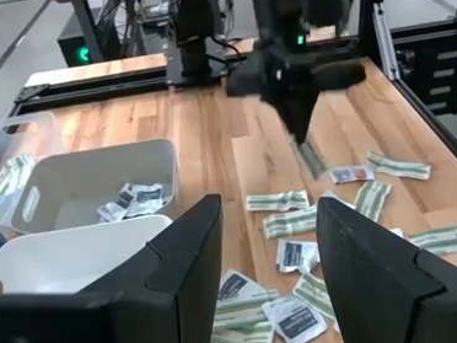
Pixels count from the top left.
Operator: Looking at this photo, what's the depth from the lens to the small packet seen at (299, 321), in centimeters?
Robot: Approx. 40.5 centimeters
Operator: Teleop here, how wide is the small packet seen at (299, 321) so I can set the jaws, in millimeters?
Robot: Approx. 43 millimeters
